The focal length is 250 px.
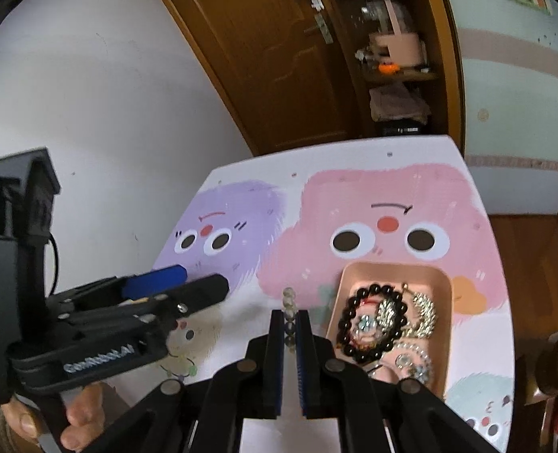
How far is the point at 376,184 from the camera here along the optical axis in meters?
0.420

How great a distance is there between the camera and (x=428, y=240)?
0.992ft

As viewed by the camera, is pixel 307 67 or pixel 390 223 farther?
pixel 307 67

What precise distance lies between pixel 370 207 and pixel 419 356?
250mm

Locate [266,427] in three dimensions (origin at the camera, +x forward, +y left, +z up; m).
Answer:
(0.214, 0.018, -0.231)

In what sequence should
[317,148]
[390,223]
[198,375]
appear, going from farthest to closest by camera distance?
[317,148] → [390,223] → [198,375]

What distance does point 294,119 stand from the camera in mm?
1560

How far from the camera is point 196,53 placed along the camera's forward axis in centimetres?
125.9

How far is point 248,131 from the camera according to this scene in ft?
5.646

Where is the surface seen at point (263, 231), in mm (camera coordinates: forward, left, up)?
(449, 29, -8)

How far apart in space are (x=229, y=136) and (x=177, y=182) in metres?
0.596

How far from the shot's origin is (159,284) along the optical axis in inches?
7.16

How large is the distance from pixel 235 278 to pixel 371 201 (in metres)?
0.264

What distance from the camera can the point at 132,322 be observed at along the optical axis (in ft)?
0.276

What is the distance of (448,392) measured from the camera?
0.165m

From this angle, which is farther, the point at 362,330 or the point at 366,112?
the point at 366,112

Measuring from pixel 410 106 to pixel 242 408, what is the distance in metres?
1.272

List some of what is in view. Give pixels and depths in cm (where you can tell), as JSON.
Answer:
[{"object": "pink tray", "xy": [392, 268], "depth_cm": 26.1}, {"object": "pale pearl strand", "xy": [289, 295]}, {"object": "black bead bracelet", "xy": [372, 321]}]
